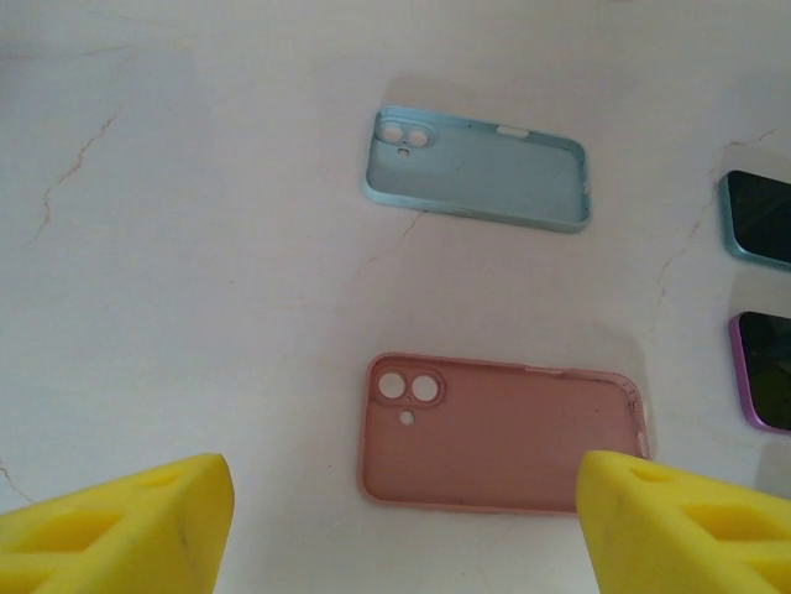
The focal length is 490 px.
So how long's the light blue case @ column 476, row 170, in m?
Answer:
~0.149m
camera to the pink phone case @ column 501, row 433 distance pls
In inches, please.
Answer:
~9.9in
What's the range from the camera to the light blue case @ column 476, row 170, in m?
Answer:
~0.324m
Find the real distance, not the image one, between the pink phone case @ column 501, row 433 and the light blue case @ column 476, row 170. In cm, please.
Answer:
~17.1cm
